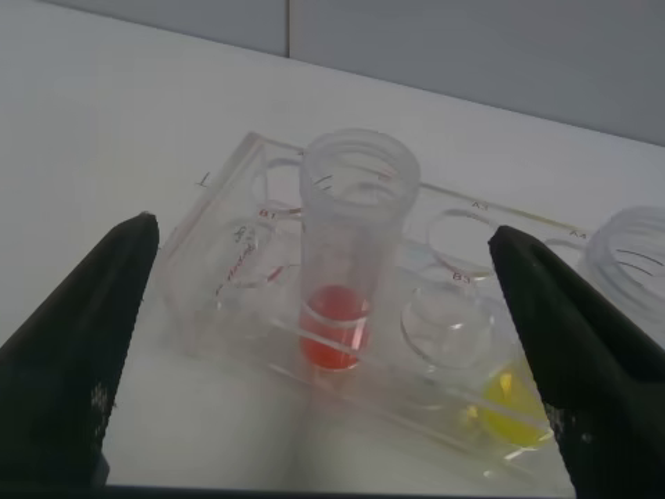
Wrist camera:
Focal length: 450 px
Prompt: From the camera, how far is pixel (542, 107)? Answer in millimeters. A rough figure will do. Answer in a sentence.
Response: Pixel (542, 107) sits 338 mm from the camera.

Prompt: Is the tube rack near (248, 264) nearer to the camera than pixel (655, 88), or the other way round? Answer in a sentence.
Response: For pixel (655, 88) versus the tube rack near (248, 264), closer to the camera is the tube rack near (248, 264).

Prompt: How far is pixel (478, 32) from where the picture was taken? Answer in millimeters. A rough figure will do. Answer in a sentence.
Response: The camera sees pixel (478, 32) at a depth of 315 mm.

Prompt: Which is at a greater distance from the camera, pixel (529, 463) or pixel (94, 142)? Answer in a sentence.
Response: From the camera's viewpoint, the farther of pixel (529, 463) and pixel (94, 142) is pixel (94, 142).

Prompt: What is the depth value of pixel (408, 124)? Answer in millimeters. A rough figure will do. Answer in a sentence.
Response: The distance between the lens and pixel (408, 124) is 334 mm.

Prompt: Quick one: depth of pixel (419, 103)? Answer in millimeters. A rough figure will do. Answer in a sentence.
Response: Pixel (419, 103) appears at a camera distance of 348 mm.

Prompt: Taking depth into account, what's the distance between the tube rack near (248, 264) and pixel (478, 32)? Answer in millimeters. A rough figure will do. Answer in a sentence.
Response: The direct distance between the tube rack near (248, 264) and pixel (478, 32) works out to 222 mm.

